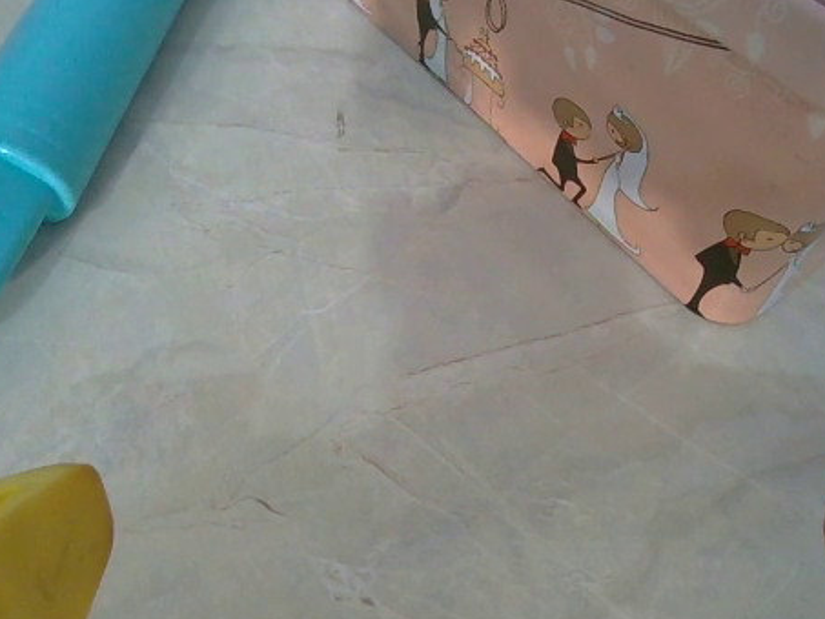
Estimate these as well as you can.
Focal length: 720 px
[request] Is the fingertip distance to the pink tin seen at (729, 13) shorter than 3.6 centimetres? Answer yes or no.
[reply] No
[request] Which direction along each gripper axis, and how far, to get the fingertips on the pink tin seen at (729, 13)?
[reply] 4.4 centimetres right, then 5.4 centimetres up, then 5.5 centimetres forward
